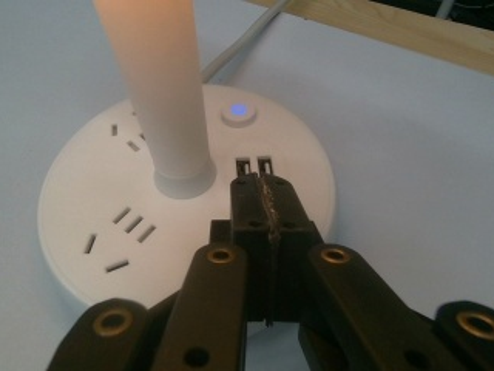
teleop here, will the small blue-lit button at (238, 113) fit between the pads at 1.2 inches open? Format: JSON -> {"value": true}
Please tell me the depth of the small blue-lit button at (238, 113) as seen from the camera. [inches] Format: JSON -> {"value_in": 5.9}
